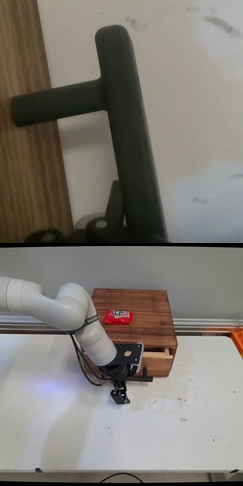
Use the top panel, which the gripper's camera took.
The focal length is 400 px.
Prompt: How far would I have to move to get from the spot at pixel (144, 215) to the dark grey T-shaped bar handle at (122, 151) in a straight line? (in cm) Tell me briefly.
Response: 2.5 cm or so.

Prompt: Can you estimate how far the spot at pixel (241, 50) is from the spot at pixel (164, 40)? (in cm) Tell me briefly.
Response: Estimated: 4.4 cm.

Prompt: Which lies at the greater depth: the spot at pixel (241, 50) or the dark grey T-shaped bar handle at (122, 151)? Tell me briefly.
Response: The spot at pixel (241, 50).

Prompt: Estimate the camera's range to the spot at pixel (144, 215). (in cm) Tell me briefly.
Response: That's 14.7 cm.

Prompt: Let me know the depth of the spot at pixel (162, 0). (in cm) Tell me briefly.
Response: 23.7 cm or so.

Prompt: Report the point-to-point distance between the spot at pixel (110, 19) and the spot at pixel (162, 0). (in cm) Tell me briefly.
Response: Straight line: 3.3 cm.

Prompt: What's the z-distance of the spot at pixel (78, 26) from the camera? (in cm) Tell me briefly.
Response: Estimated at 24.7 cm.

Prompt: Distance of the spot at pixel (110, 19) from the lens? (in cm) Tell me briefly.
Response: Around 24.3 cm.

